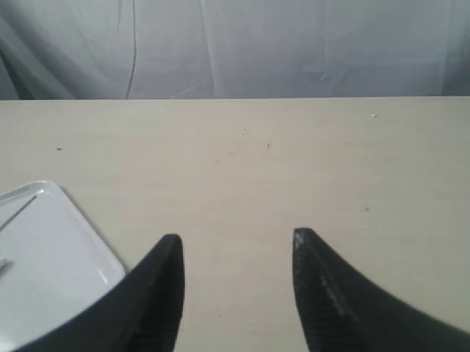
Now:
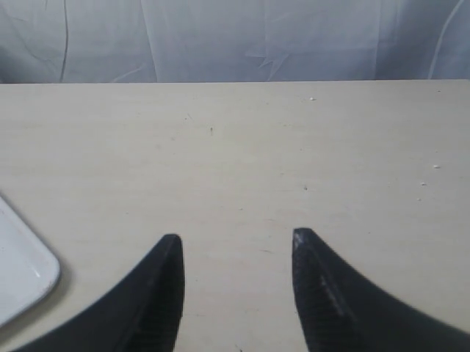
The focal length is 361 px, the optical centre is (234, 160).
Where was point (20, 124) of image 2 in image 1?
[91, 137]
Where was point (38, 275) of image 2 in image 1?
[106, 281]
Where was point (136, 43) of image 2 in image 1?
[197, 61]
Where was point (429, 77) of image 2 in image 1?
out of view
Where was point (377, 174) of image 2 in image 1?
[446, 198]
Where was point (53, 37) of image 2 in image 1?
[122, 56]
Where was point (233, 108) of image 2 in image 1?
[291, 124]
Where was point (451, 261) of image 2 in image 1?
out of view
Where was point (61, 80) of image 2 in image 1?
[127, 96]
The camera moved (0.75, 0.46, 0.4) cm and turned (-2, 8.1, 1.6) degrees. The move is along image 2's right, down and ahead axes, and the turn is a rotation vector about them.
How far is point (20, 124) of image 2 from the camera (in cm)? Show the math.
In image 1: (91, 137)
Lens distortion: small
With the camera's turn undone = (91, 137) rotated by (2, -8.1, -1.6) degrees = (27, 127)
Parallax in x = 27 - 20 = 7 px, too small to triangulate
Depth ≈ 55.7 cm
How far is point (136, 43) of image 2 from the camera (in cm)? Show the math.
In image 1: (197, 61)
Lens distortion: small
With the camera's turn undone = (197, 61) rotated by (2, -8.1, -1.6) degrees = (141, 46)
Parallax in x = 141 - 136 = 5 px, too small to triangulate
Depth ≈ 75.7 cm
